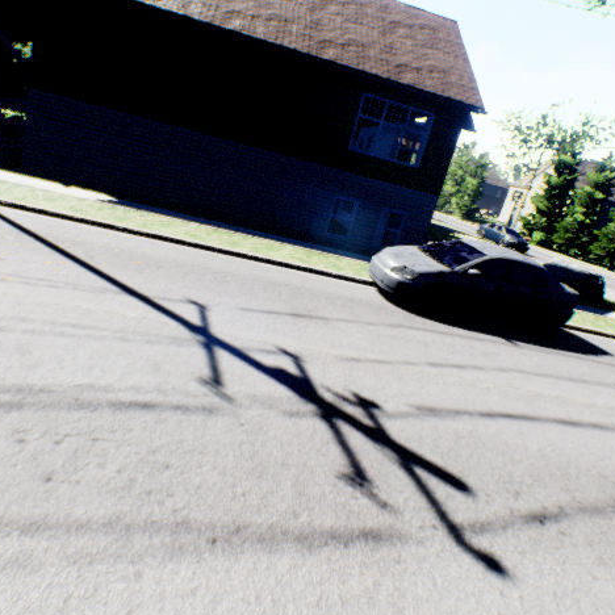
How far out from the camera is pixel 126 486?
3000 millimetres

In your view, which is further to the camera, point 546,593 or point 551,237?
point 551,237

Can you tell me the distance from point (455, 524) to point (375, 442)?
1.00m

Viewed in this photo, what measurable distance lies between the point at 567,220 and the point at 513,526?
49.2 metres

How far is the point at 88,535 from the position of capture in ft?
8.56

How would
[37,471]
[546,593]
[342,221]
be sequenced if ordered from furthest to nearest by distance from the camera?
[342,221] > [546,593] > [37,471]

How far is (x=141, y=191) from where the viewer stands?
14.9 metres

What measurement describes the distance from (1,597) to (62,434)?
4.02 ft

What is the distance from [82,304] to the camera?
17.6ft

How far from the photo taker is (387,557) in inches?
123

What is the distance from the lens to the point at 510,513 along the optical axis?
12.9 ft

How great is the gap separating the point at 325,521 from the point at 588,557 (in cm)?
224

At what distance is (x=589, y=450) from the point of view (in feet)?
17.8

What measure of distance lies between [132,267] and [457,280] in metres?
6.59

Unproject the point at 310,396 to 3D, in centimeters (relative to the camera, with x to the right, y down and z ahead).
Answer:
(3, 96, 480)

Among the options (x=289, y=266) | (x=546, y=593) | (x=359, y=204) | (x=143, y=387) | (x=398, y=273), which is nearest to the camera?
(x=546, y=593)

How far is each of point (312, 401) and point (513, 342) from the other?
6.04 metres

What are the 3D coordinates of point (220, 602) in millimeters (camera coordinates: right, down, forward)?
(-491, 1629, 2487)

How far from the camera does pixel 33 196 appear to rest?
9549 millimetres

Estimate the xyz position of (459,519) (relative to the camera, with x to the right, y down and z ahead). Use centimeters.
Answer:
(124, 172, 367)

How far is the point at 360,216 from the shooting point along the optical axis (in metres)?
16.4

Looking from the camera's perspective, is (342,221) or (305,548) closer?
(305,548)

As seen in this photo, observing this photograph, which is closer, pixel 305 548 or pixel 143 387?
pixel 305 548
